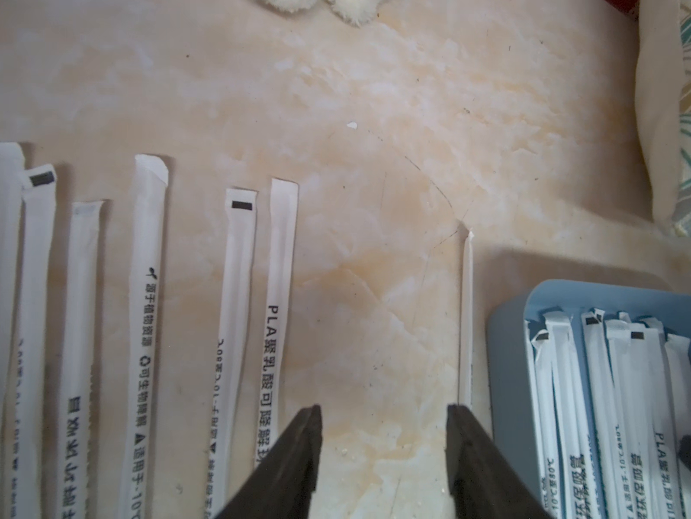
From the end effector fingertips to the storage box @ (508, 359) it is 100 mm.
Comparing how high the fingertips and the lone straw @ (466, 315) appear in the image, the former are lower.
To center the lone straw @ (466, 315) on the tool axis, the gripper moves 55 mm to the right and 29 mm down.
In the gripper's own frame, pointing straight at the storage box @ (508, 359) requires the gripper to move down.
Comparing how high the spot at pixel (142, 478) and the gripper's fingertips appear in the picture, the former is lower.
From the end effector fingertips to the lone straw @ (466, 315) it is 110 mm.
